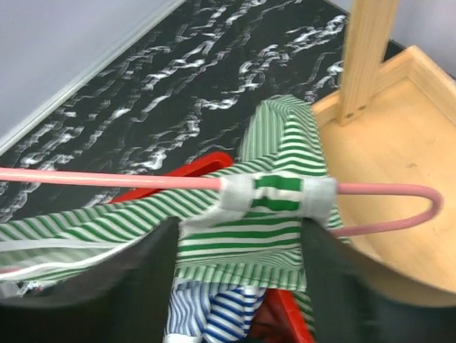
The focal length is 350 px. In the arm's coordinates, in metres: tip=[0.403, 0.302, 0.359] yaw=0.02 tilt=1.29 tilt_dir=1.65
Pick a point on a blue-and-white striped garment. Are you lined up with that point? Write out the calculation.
Blue-and-white striped garment: at (210, 315)
Where the gripper would land if lowered straight down: (239, 225)
Error right in the picture ≈ -0.075 m
Error up in the picture ≈ -0.026 m
Picture right, in the arm's axes = (cos(yaw), sin(yaw)) = (cos(0.02), sin(0.02)) = (1.000, 0.020)
Picture up, in the arm's axes = (-sin(yaw), cos(yaw)) = (-0.020, 1.000)
Move = error right · picture right + error up · picture up = -0.075 · (1.000, 0.020) + (-0.026) · (-0.020, 1.000) = (-0.074, -0.028) m
Goal = tip + move = (0.403, 0.302) + (-0.074, -0.028) = (0.329, 0.274) m
Distance to move = √((-0.074)² + (-0.028)²) = 0.079 m
Lined up (within 0.02 m)? 0.079 ≥ 0.02, so no
